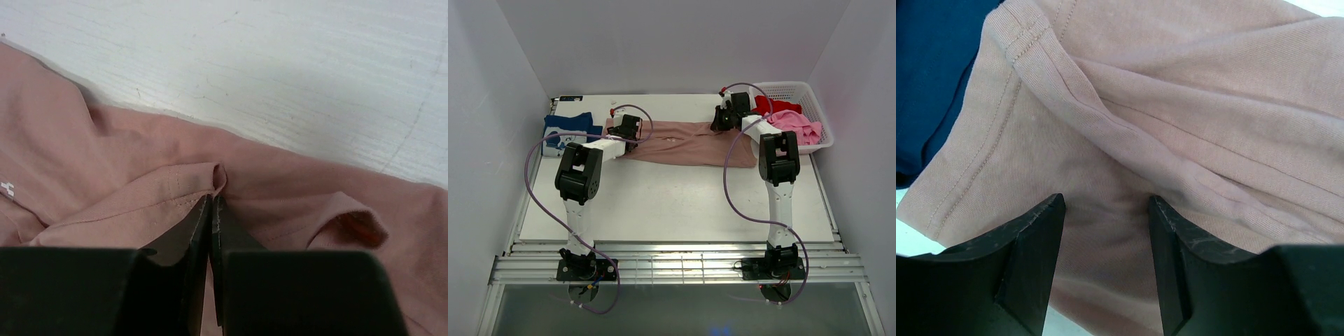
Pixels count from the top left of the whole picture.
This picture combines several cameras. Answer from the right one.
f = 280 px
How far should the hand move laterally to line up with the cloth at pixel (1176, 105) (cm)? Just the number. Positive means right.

+3.9

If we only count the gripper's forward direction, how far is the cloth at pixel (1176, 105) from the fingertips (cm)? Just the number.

4.3

